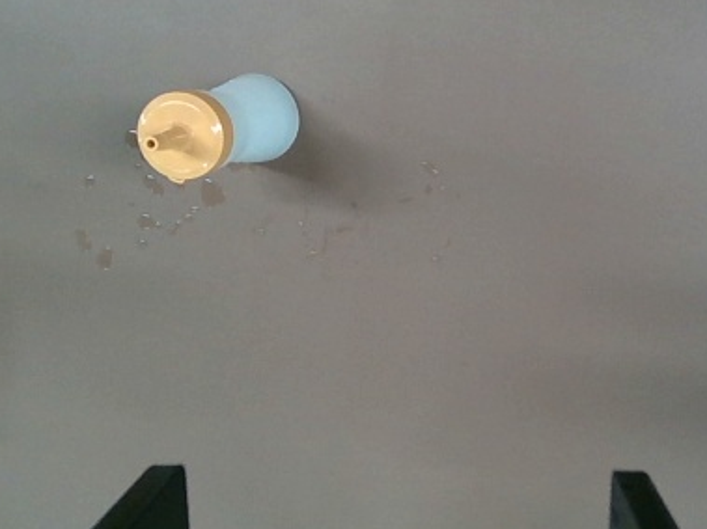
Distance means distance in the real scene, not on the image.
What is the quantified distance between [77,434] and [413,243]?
357 mm

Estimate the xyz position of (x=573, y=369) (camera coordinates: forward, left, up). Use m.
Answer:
(0.610, -0.190, -0.091)

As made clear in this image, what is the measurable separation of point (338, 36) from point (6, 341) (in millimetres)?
401

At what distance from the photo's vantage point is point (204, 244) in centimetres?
63.4

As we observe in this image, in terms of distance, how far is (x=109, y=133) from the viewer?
622 millimetres

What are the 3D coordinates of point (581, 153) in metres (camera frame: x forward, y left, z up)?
(0.562, -0.184, 0.090)

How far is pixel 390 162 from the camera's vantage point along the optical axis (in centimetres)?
59.0

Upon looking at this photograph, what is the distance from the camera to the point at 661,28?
526 mm

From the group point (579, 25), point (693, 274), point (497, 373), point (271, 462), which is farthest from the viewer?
point (271, 462)

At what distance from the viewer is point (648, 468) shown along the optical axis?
0.622m

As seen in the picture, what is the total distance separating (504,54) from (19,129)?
40.5 cm

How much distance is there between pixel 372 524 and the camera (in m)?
0.679

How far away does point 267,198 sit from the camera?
0.614 m

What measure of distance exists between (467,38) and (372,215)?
163 millimetres

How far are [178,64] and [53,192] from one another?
156 millimetres

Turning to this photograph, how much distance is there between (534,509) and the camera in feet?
2.133

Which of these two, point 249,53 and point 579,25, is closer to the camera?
point 579,25

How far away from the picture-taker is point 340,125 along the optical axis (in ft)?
1.929

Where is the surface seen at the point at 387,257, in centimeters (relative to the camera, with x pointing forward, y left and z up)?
(61.1, -2.9, 0.6)

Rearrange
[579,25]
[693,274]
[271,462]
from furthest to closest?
1. [271,462]
2. [693,274]
3. [579,25]

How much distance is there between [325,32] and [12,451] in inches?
18.87

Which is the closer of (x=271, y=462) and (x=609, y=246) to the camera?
(x=609, y=246)

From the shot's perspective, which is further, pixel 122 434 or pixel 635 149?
pixel 122 434
